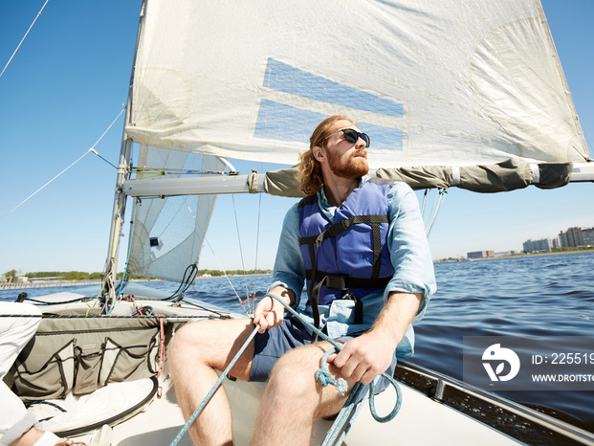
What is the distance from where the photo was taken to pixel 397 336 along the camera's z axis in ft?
2.90

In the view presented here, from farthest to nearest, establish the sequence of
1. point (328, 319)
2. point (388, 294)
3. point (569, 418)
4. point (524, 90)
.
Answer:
point (524, 90) → point (569, 418) → point (328, 319) → point (388, 294)

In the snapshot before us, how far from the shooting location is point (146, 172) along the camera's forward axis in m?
3.32

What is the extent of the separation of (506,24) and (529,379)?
3011 mm

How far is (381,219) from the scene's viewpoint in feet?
4.26

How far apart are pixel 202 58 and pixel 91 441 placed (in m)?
3.04

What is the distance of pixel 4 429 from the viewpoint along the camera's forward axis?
1229 mm

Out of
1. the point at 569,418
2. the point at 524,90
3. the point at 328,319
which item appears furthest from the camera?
the point at 524,90

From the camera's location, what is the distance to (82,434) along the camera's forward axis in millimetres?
1687

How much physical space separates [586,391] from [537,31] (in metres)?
2.97

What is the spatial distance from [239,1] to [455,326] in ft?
14.5

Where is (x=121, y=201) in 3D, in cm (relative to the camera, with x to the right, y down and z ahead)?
(-174, -21, 312)

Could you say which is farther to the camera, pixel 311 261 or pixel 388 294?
pixel 311 261

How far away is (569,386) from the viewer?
6.80ft

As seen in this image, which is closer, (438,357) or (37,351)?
(37,351)

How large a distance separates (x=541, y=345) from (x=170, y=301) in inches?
161

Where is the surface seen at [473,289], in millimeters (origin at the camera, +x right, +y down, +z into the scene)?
(4731, 1780, 7879)

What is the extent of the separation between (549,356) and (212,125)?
12.6ft

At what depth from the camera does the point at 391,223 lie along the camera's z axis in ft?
4.26

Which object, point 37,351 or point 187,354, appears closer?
point 187,354

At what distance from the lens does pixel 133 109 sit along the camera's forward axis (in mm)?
3124

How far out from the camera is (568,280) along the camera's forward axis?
7893 mm

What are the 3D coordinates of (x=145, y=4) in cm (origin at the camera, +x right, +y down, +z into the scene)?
(-147, -214, 306)
